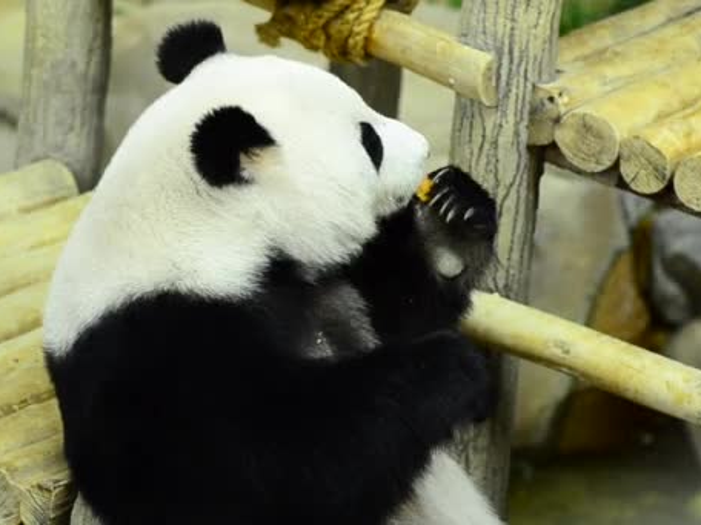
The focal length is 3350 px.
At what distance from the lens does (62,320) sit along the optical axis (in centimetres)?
569

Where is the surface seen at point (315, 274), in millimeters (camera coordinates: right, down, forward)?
(-60, 20, 5825)

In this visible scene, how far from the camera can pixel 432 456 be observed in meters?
5.94

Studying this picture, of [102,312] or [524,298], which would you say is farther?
[524,298]

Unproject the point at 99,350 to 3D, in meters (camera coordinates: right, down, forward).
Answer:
(-0.41, 0.14, 5.46)

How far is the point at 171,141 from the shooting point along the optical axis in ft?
18.3

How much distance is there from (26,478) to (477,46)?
1516 mm

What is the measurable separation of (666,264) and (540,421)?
657 millimetres

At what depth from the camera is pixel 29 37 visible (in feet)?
27.6

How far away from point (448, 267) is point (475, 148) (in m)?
0.56

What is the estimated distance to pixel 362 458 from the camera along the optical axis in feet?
17.8

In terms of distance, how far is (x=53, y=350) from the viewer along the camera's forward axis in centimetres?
576

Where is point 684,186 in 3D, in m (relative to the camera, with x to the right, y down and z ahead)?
(0.64, -0.15, 6.41)

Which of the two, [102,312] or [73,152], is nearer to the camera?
[102,312]

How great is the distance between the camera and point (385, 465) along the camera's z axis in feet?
18.1

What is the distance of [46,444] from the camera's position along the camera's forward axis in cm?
624

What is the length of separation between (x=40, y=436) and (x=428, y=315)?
82 cm

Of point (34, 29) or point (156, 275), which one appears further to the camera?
point (34, 29)

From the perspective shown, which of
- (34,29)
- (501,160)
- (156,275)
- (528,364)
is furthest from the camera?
(528,364)

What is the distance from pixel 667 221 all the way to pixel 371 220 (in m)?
4.72

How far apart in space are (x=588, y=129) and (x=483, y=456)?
116cm

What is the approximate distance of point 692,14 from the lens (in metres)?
7.74

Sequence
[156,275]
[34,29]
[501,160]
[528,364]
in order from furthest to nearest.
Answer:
[528,364] → [34,29] → [501,160] → [156,275]
